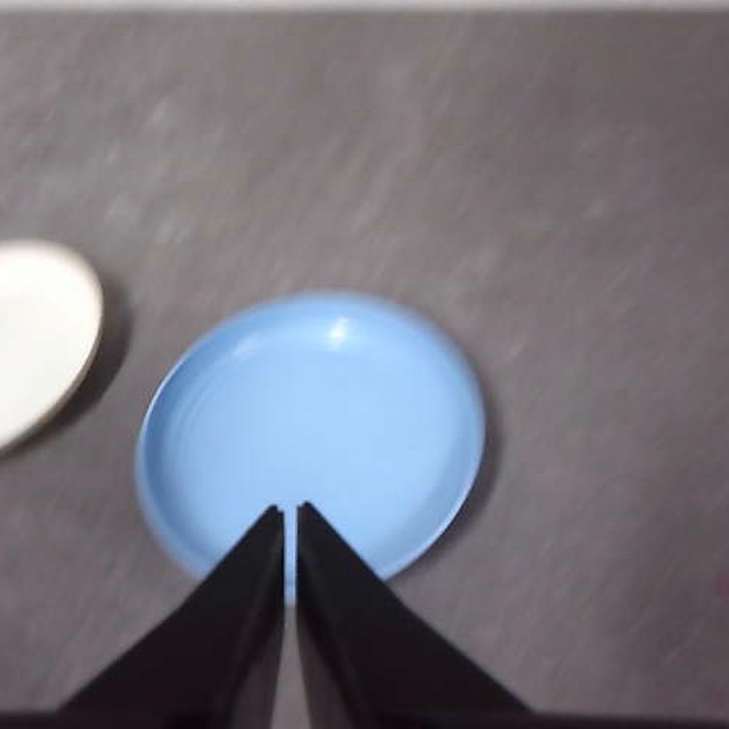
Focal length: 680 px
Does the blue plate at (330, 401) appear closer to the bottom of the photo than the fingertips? No.
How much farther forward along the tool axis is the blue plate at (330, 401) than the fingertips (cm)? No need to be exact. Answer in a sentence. Along the tool axis, the blue plate at (330, 401) sits beyond the tool tip by 28 cm.
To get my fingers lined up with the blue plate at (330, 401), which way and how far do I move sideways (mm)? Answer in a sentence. Lining my fingers up with the blue plate at (330, 401) takes a sideways move of 27 mm to the right.
